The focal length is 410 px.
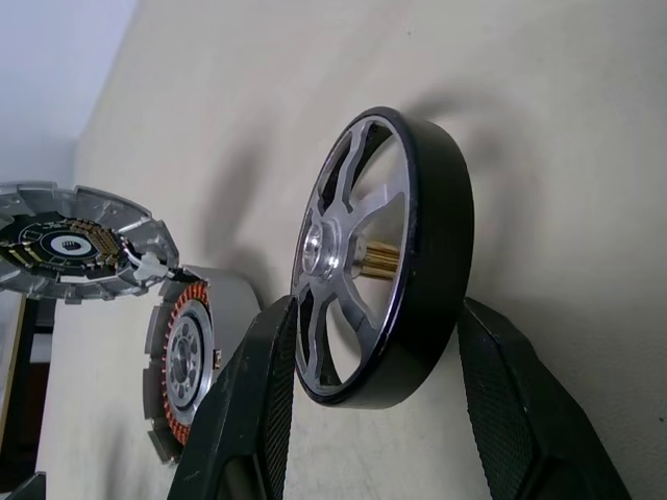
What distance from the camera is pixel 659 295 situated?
77mm

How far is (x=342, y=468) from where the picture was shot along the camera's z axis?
0.438 ft

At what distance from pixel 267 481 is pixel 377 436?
0.227ft

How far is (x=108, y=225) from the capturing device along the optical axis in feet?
0.58

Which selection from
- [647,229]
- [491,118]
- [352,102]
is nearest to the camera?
[647,229]

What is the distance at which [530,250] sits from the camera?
96mm

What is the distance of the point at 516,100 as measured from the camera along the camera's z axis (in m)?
0.10

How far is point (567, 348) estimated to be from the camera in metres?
0.09

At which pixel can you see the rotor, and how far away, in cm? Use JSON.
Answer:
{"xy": [426, 220], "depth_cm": 7.7}

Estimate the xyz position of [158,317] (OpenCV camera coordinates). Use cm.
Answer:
(-9.1, 3.7, 21.7)

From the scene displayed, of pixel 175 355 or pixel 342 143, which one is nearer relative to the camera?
pixel 342 143

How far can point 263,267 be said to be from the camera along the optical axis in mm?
205

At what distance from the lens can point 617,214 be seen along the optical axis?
3.30 inches

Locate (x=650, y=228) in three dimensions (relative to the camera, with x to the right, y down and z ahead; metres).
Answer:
(0.063, -0.004, 0.079)

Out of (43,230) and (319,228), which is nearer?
(319,228)

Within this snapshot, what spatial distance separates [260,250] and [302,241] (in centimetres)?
8.2

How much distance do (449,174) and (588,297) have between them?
40 mm

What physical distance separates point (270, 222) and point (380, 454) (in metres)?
0.12
